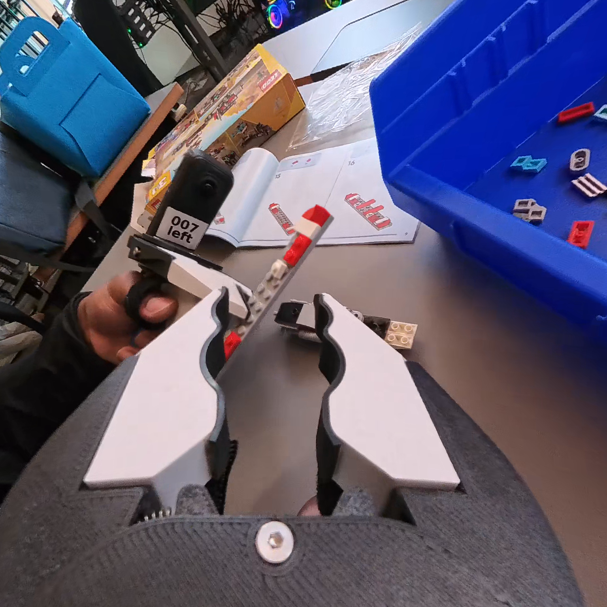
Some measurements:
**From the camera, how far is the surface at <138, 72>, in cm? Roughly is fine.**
119 cm

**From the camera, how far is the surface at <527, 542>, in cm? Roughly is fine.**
6 cm

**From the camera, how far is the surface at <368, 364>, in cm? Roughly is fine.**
9 cm

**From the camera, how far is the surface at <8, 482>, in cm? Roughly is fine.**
28 cm

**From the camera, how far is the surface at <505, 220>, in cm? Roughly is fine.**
16 cm

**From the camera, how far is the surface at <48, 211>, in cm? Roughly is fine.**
88 cm

